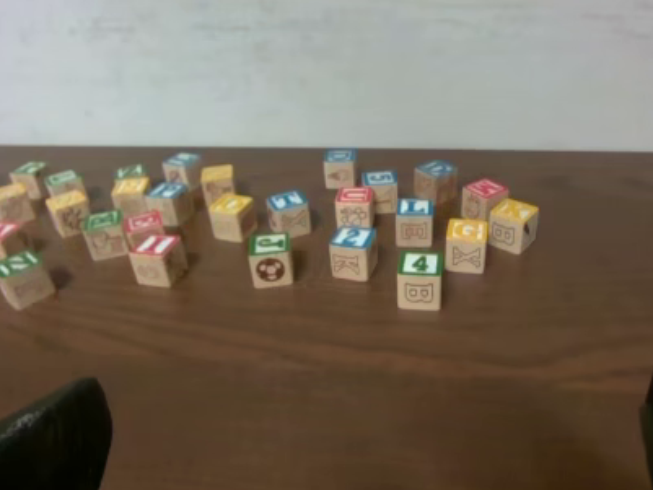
Give the lateral move that would center the gripper on the block @ [513, 215]. Answer in a sentence.
=> The lateral move that lines the hand up with the block @ [513, 215] is 11.5 cm right.
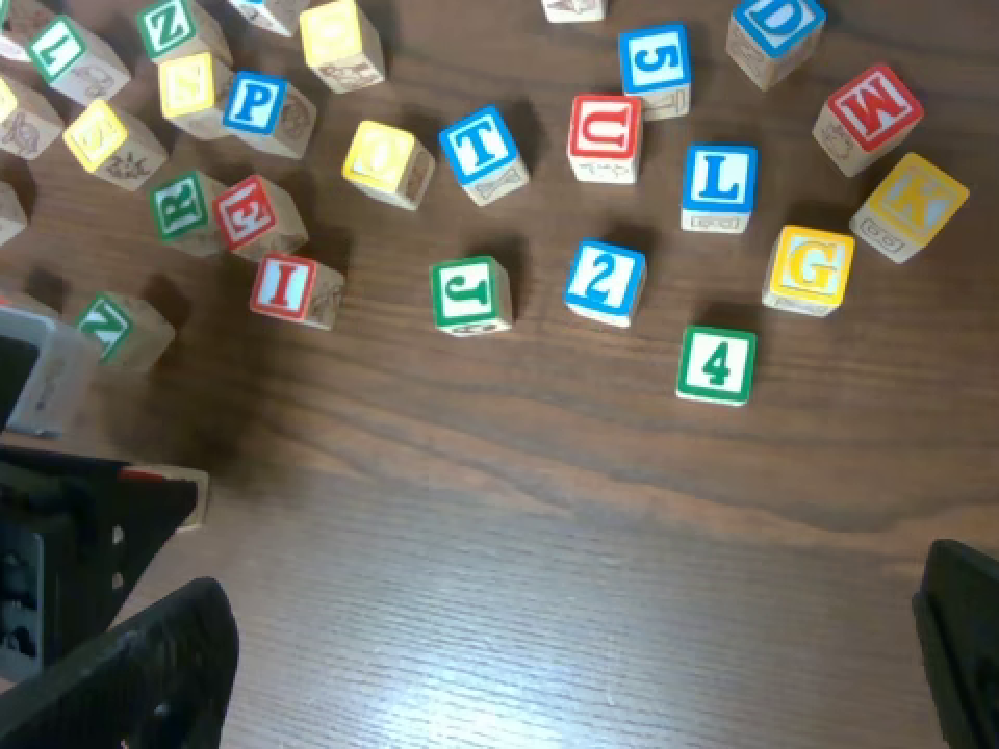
Give the lateral move that would center the gripper on the block @ [920, 196]. Answer in a sentence.
=> The lateral move that lines the hand up with the block @ [920, 196] is 15.0 cm right.
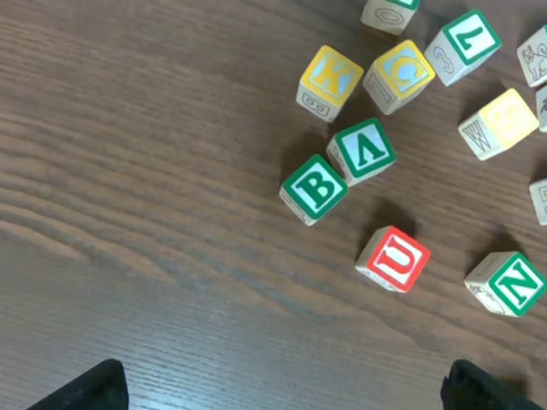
Give the lateral move that would center the gripper on the block @ [333, 73]. Answer in a sentence.
=> The lateral move that lines the hand up with the block @ [333, 73] is 3.1 cm right.
